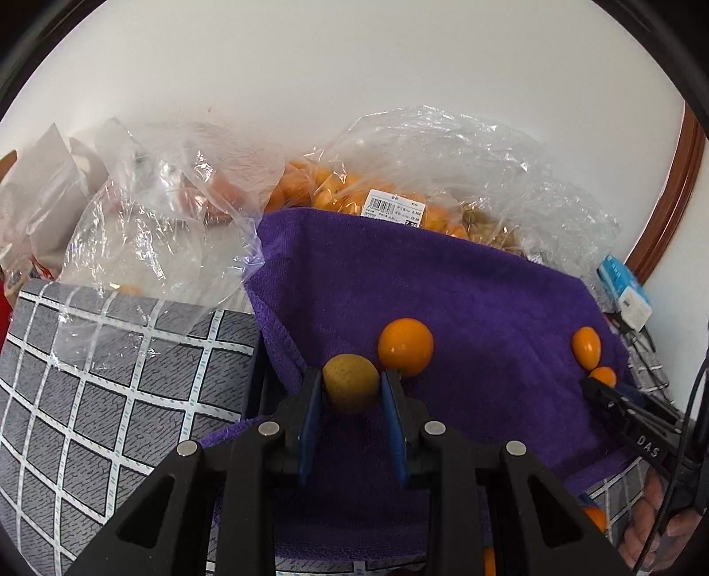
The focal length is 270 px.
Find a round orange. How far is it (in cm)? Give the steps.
Position in the image: (405, 347)
Endpoints: (379, 336), (432, 356)
Span in the image = √((432 - 379)² + (356 - 336)²) = 57 px
Physical span ≈ 3.1 cm
Distance = focal length × physical span / span in the image = 270 × 3.1 / 57 = 14.7 cm
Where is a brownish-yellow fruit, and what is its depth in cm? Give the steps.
Position in the image: (350, 382)
Endpoints: (327, 393), (376, 369)
Span in the image = √((376 - 327)² + (393 - 369)²) = 55 px
Physical span ≈ 2.4 cm
Distance = focal length × physical span / span in the image = 270 × 2.4 / 55 = 11.8 cm
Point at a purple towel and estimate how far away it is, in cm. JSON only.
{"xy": [442, 288], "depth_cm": 21.2}
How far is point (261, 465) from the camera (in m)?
0.061
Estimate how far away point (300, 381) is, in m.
0.119
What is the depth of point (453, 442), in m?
0.070
